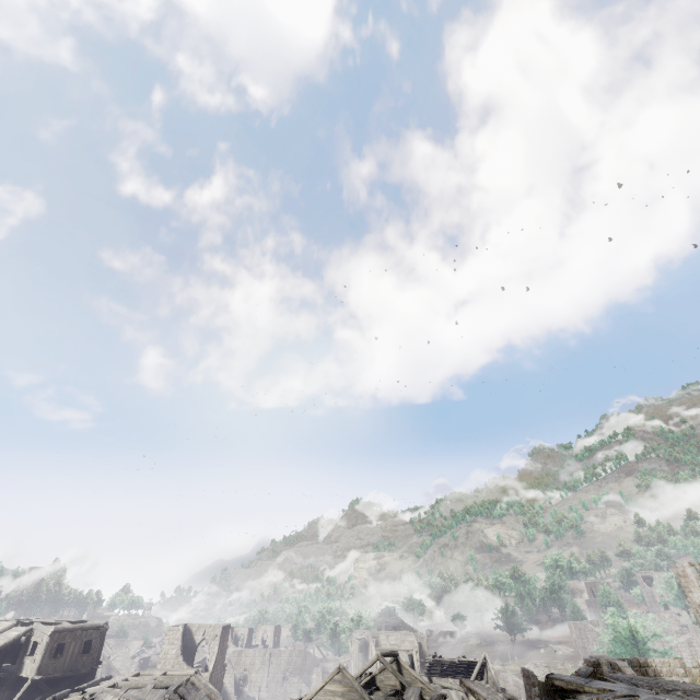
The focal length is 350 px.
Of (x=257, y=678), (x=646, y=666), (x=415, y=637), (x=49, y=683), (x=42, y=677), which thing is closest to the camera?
(x=646, y=666)

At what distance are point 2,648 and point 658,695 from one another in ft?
138

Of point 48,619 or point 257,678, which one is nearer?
point 48,619

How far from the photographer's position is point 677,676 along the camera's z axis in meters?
24.1

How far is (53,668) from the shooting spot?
27.8 m

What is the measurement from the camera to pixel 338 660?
68.4 metres

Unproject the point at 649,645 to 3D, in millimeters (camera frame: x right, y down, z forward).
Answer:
(41693, 41235, 48781)

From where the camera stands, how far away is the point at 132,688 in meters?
25.6

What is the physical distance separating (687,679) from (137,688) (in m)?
38.8

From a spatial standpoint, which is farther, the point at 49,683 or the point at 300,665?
the point at 300,665

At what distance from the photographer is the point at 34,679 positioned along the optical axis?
26.6 metres

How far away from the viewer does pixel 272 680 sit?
6750 cm

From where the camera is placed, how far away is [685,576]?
28250 millimetres

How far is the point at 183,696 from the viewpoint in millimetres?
24984

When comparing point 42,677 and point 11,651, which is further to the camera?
point 11,651

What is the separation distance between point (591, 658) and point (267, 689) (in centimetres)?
6787

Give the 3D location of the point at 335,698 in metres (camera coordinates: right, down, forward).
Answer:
(-1.14, 26.95, 27.08)

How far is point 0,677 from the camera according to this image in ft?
90.7

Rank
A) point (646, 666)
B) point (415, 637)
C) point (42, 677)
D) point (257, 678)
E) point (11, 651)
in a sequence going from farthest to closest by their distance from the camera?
point (257, 678) > point (415, 637) > point (11, 651) > point (42, 677) > point (646, 666)

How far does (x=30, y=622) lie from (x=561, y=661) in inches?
3399

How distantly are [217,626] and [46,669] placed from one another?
860 inches

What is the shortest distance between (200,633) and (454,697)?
31.4m

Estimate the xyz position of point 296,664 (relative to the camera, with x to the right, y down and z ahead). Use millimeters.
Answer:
(-10477, 62104, 69125)
